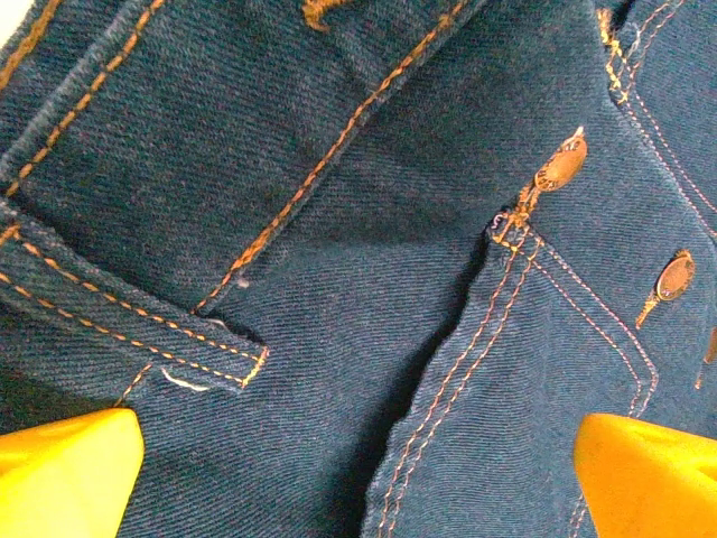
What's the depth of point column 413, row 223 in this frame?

about 10.9 centimeters

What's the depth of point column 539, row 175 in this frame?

about 12.2 centimeters

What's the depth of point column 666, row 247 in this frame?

about 15.5 centimeters

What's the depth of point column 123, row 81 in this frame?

about 7.6 centimeters

